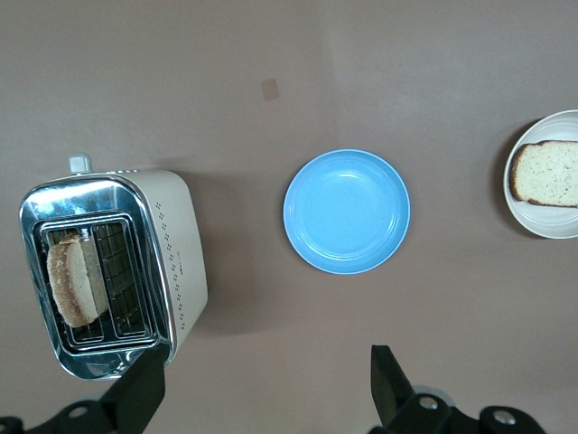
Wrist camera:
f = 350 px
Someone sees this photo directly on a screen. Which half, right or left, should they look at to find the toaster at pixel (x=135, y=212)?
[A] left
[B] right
[A]
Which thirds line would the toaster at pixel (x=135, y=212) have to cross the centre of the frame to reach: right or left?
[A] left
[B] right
[B]
